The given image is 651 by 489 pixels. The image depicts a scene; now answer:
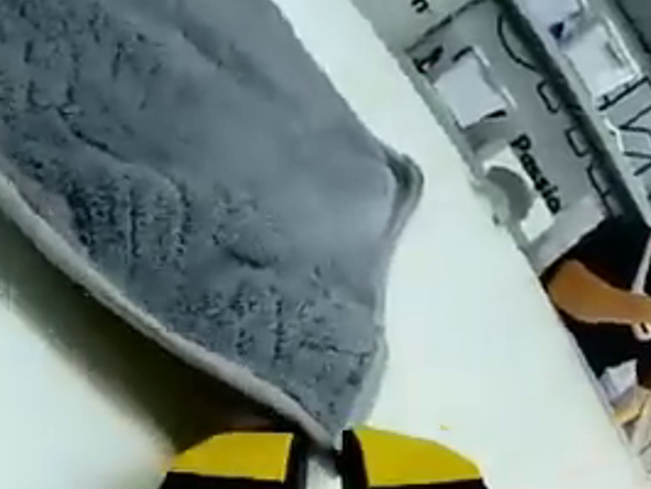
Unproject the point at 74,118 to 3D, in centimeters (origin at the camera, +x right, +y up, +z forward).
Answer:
(-6.2, 3.0, 11.4)

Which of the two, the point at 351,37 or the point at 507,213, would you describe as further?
the point at 507,213

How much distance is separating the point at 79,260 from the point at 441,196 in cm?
47.9

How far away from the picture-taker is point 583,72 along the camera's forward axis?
1.979m

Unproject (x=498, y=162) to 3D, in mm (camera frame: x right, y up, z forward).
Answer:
(829, 380, 2359)

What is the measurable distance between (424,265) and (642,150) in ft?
10.464

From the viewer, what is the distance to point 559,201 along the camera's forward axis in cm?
297.3

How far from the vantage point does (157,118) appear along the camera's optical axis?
145mm

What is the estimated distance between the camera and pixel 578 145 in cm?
282.8

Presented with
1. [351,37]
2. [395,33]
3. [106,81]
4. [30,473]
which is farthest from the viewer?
[395,33]

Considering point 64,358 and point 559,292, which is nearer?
point 64,358

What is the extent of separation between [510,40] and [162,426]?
303.2cm

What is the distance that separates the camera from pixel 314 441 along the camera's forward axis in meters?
0.125

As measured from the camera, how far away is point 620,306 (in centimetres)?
105.5

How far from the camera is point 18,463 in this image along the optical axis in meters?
0.071

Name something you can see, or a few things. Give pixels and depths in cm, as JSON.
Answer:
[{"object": "towel", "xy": [79, 52], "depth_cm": 12.7}]

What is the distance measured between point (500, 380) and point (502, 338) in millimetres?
83

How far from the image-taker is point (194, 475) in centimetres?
8.6
